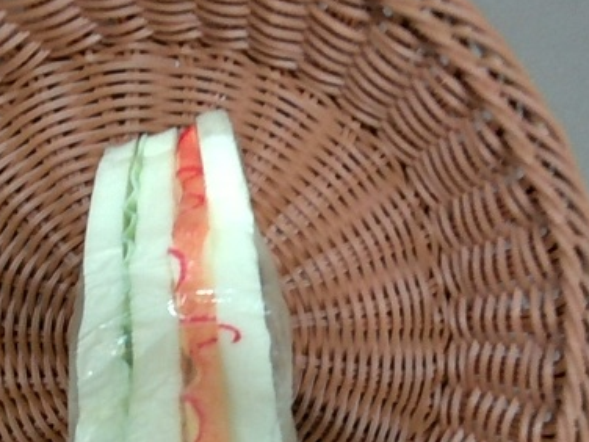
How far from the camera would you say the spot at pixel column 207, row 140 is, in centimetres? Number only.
18.1

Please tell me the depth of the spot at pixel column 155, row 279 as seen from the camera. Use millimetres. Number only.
152

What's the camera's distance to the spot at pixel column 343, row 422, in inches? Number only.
9.1

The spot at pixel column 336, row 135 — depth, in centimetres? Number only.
23.1

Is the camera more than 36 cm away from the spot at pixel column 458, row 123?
no

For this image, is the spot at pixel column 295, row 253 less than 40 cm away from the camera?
yes

